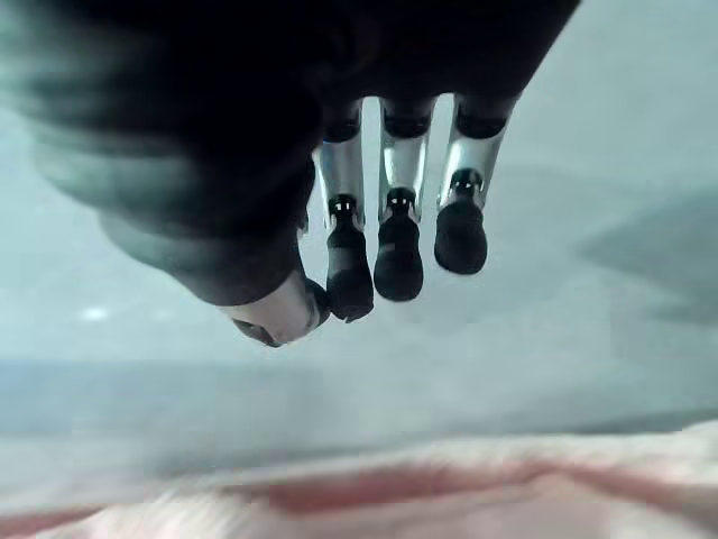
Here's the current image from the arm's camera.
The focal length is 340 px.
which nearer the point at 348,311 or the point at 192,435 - The point at 348,311
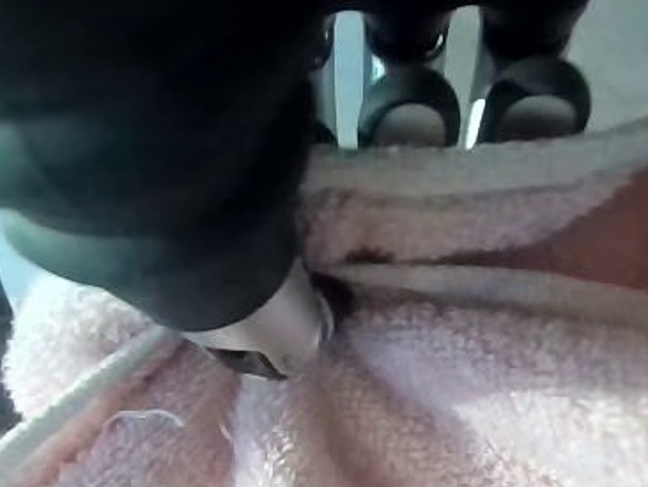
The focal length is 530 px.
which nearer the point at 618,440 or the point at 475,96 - The point at 618,440
